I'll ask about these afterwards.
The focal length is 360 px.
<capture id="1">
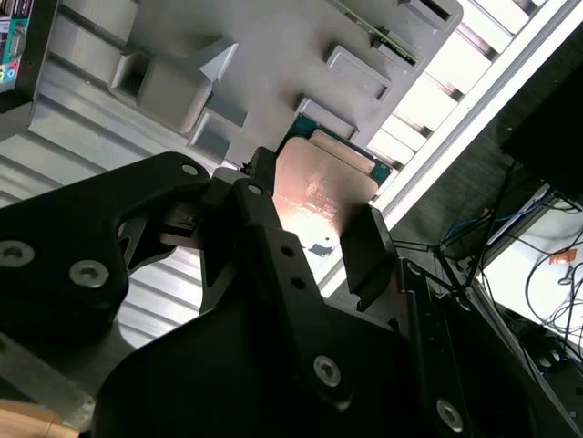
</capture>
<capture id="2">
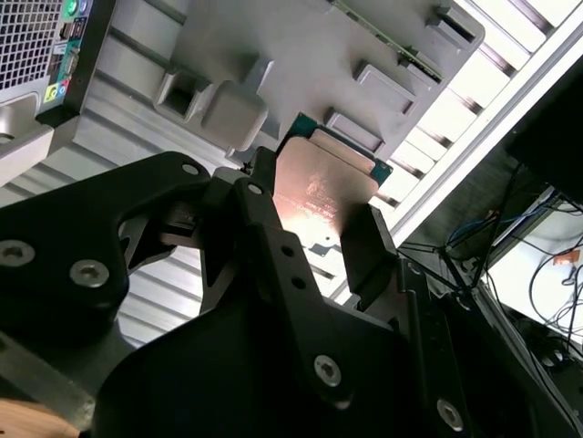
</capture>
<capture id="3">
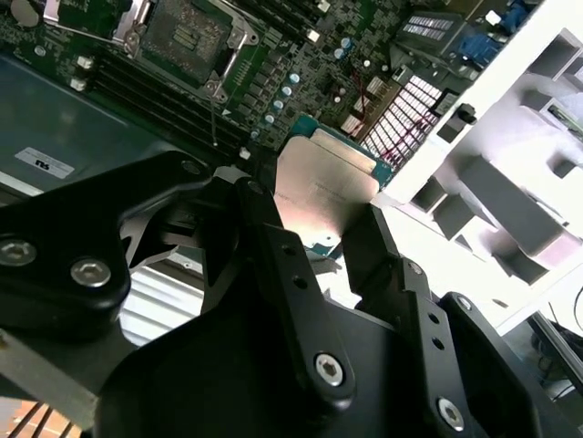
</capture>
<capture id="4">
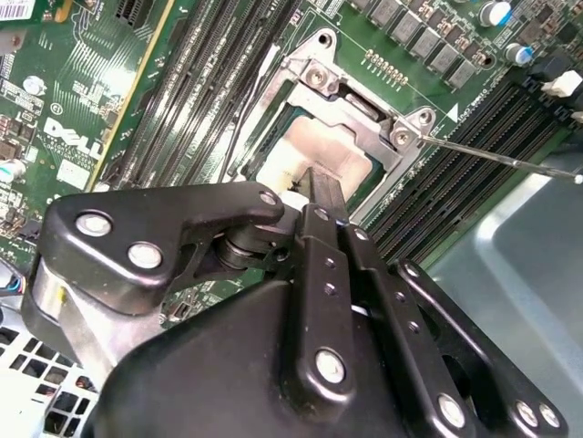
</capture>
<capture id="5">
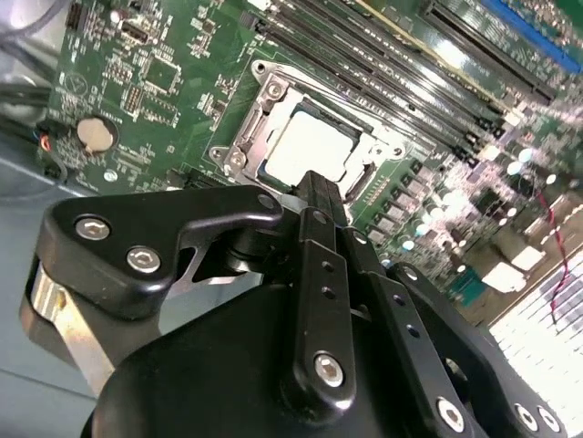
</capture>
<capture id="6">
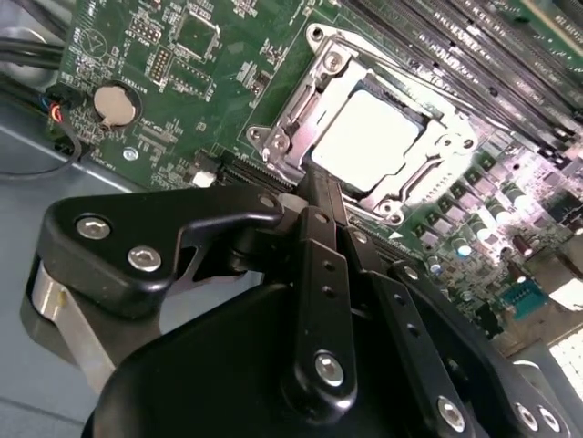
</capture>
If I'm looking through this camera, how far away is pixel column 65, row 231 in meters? 0.068 meters.
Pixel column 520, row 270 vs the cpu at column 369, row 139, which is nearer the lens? The cpu at column 369, row 139 is nearer the lens.
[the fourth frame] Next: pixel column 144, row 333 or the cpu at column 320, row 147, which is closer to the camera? It's pixel column 144, row 333.
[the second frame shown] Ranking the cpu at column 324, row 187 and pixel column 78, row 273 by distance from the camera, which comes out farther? The cpu at column 324, row 187 is deeper.
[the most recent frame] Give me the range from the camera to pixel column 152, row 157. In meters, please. 0.196 meters, roughly.
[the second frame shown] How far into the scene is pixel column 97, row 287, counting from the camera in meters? 0.062 meters, roughly.
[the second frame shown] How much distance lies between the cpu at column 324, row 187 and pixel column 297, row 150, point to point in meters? Roughly 0.019 meters.
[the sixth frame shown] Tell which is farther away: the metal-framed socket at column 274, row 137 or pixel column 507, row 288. That's pixel column 507, row 288.
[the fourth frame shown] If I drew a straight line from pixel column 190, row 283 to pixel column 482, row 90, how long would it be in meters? Roughly 0.144 meters.
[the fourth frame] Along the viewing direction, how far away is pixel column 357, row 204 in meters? Depth: 0.181 meters.
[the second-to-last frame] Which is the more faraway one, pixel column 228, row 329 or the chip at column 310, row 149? The chip at column 310, row 149 is deeper.
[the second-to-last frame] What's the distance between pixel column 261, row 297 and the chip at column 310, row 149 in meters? About 0.141 meters apart.
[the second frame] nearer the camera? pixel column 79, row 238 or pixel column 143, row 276 Pixel column 79, row 238 is closer.
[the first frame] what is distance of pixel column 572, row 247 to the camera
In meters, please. Roughly 1.265 meters from the viewpoint.
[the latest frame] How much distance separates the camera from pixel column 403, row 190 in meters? Its depth is about 0.196 meters.
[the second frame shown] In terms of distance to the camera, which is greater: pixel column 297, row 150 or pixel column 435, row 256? Pixel column 435, row 256, it's more distant.
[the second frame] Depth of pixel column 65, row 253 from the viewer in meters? Depth: 0.065 meters.
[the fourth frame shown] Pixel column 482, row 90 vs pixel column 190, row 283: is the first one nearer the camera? no
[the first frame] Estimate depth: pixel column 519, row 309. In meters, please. 1.435 meters or so.
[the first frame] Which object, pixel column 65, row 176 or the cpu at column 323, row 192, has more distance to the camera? Pixel column 65, row 176, by depth.
